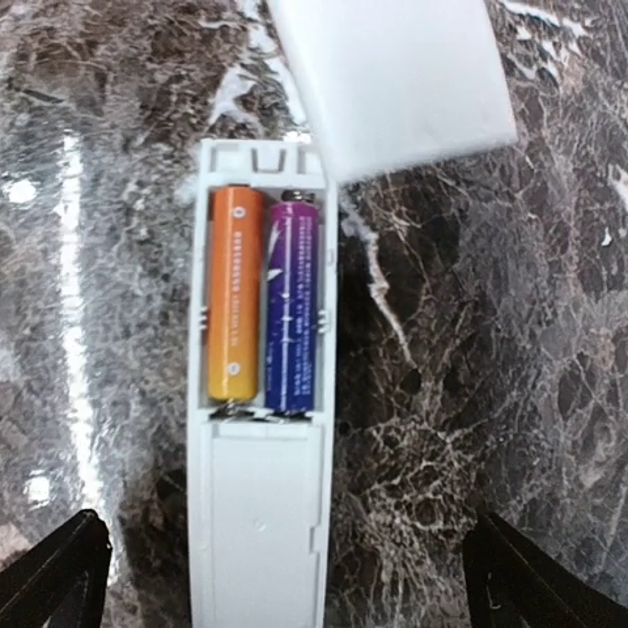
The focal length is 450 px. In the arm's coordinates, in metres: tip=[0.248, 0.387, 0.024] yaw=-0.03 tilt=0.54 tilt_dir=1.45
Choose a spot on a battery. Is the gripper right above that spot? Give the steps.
Battery: at (237, 206)
Where the gripper would land: (289, 542)
Offset right in the image ≈ -0.010 m
Offset up in the image ≈ 0.073 m
Image right, in the arm's axes = (cos(yaw), sin(yaw)) = (cos(-0.03), sin(-0.03)) = (1.000, -0.030)
Image up, in the arm's axes = (-sin(yaw), cos(yaw)) = (0.030, 1.000)
Move = offset right × image right + offset up × image up = -0.010 × (1.000, -0.030) + 0.073 × (0.030, 1.000) = (-0.008, 0.073) m
Target = tip + move = (0.248, 0.387) + (-0.008, 0.073) = (0.240, 0.460) m
Length of the move = √((-0.008)² + 0.073²) = 0.073 m
Lined up (within 0.02 m)? 0.073 ≥ 0.02, so no
